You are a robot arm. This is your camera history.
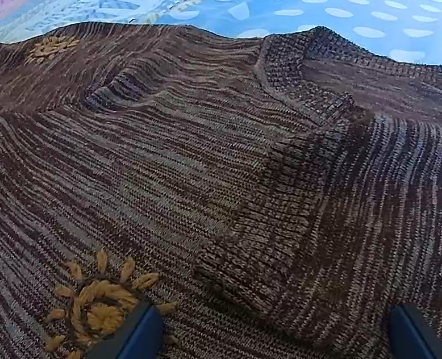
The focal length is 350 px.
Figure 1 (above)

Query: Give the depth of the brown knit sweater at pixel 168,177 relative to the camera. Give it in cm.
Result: 16.1
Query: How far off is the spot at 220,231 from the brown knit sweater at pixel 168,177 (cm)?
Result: 4.0
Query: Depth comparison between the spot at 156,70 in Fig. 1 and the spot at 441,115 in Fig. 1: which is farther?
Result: spot at 156,70 in Fig. 1
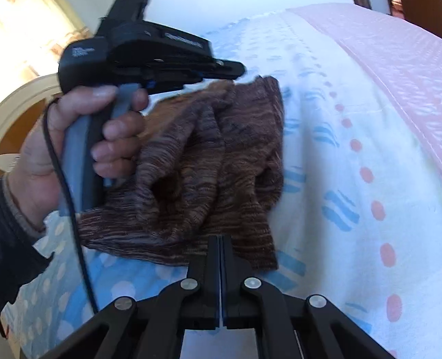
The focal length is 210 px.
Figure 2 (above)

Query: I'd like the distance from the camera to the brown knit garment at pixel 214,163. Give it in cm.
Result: 17.4
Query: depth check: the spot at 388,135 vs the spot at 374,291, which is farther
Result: spot at 388,135
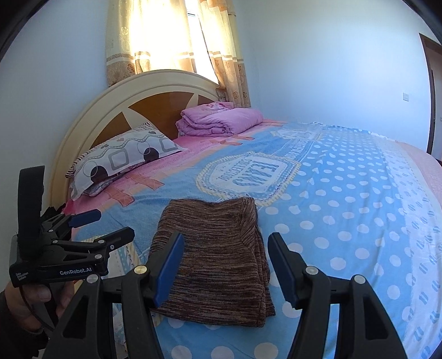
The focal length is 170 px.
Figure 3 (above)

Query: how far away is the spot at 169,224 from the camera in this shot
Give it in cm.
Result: 29.9
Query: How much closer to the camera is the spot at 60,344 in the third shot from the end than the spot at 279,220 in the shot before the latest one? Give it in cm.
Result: 3.6
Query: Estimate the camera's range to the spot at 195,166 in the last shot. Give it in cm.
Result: 67.1
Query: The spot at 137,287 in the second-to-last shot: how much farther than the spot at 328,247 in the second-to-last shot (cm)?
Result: 3.7
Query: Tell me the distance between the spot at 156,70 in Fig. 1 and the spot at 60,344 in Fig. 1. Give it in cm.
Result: 18.3
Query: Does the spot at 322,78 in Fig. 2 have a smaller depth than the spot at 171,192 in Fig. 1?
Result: no
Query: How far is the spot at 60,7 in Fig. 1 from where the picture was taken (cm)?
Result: 43.0
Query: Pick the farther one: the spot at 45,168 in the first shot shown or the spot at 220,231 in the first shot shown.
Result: spot at 45,168 in the first shot shown
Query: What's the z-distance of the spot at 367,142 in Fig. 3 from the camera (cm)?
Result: 74.2
